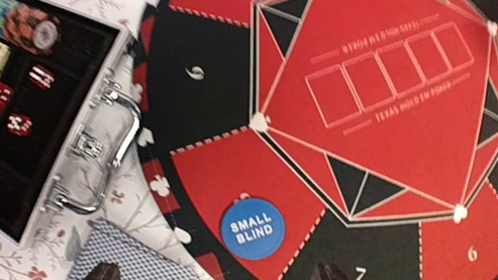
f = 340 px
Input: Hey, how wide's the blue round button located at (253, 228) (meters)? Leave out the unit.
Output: 0.048
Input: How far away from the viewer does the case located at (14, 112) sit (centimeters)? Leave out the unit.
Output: 28.6
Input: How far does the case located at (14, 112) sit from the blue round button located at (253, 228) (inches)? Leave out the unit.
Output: 9.3
